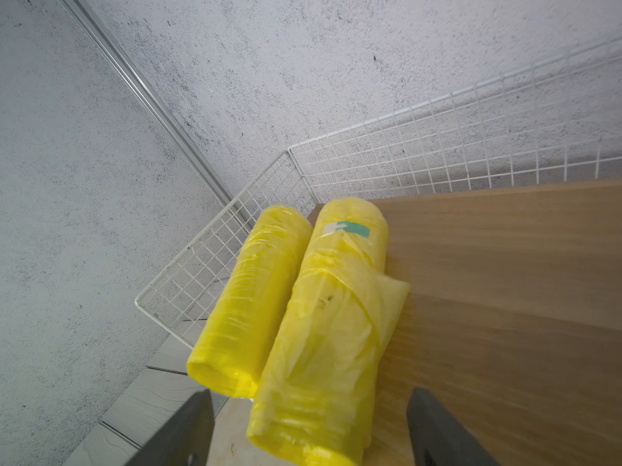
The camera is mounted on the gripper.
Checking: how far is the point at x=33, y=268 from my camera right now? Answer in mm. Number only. 495
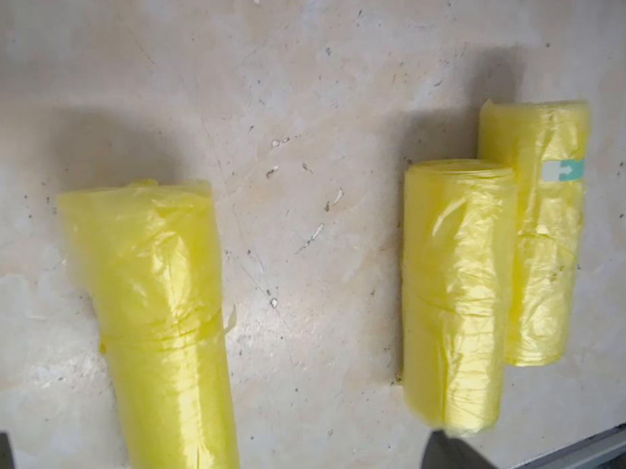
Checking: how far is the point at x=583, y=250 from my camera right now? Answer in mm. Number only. 378
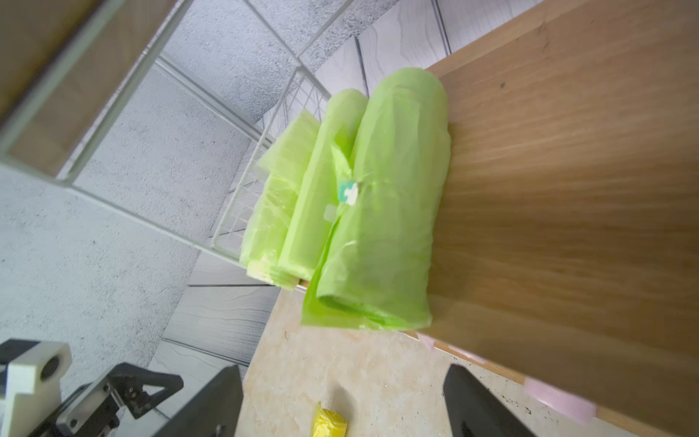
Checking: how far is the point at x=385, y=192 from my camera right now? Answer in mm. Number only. 109
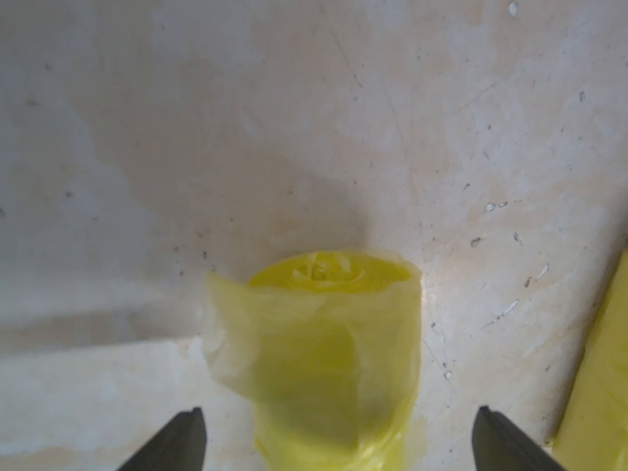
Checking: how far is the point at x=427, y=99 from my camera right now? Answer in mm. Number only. 108
